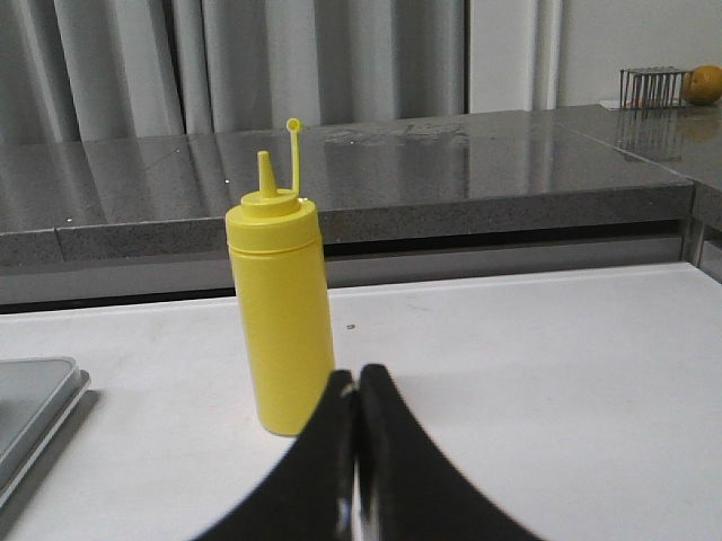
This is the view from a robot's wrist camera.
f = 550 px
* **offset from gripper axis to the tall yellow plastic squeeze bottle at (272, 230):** 5.4cm to the left, 3.0cm down.
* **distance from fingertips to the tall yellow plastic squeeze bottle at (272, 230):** 22.9cm.
